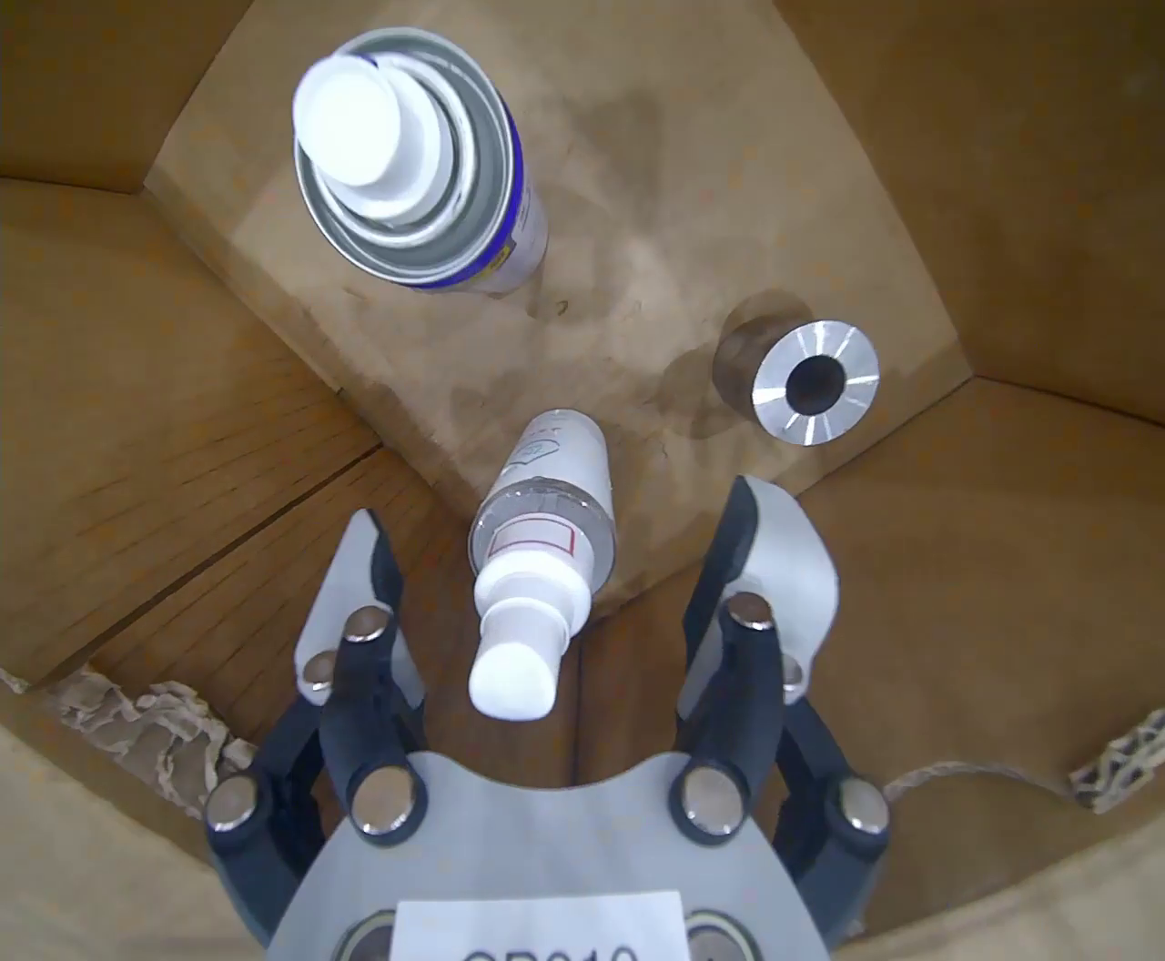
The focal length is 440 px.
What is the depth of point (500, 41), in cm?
14.9
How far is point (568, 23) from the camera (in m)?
0.145
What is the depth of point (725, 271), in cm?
17.3
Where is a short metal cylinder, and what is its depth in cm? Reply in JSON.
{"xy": [798, 379], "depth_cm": 15.1}
